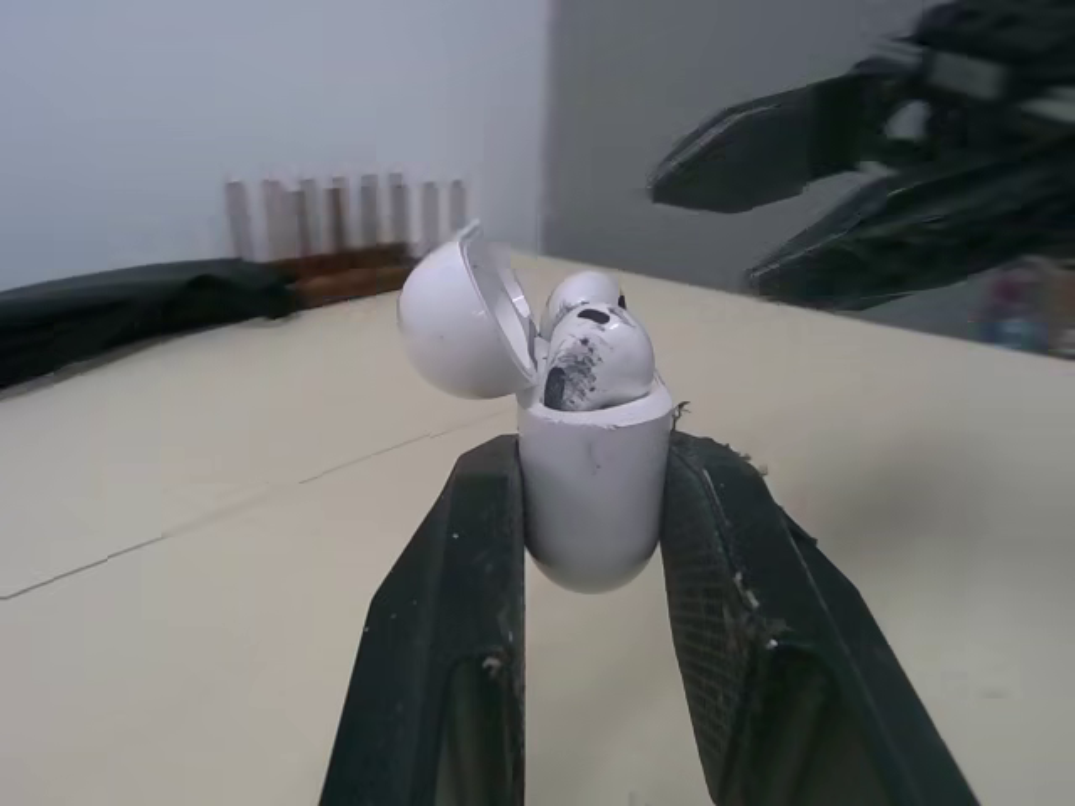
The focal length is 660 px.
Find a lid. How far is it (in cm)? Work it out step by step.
Location: (459, 319)
Endpoints: (434, 251), (496, 396)
Apparent span = √((496 − 434)² + (396 − 251)²) = 158 px
Real span ≈ 2.0 cm
Distance from the camera = focal length × real span ÷ apparent span = 660 × 2.0 ÷ 158 = 8.4 cm
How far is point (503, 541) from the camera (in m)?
0.069
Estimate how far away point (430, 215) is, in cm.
76.0
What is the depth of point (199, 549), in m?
0.265
